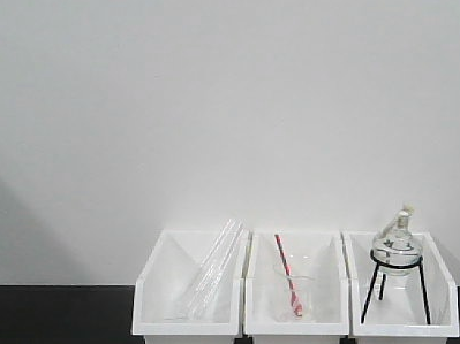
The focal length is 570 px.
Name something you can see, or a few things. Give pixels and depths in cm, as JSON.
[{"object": "small beaker in bin", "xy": [284, 310], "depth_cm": 97.1}, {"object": "round glass flask", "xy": [397, 251], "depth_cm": 91.5}, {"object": "clear glass tubes", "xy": [213, 273], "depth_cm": 99.5}, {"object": "red striped stirring rod", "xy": [298, 307], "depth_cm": 96.3}]
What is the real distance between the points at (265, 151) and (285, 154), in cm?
3.3
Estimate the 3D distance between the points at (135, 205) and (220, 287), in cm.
20.7
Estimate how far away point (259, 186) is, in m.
0.981
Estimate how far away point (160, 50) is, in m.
0.888
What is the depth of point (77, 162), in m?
0.968
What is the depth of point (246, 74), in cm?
90.2
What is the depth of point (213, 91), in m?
0.913
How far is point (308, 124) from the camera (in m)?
0.936
